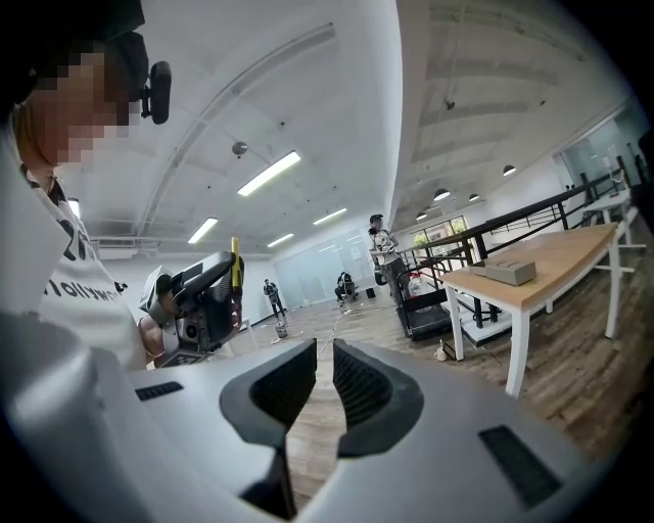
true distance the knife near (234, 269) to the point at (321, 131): 3.5 metres.
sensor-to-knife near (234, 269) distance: 0.2 metres.
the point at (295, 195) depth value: 4.6 metres.
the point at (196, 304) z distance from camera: 0.2 metres.
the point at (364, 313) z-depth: 3.2 metres.
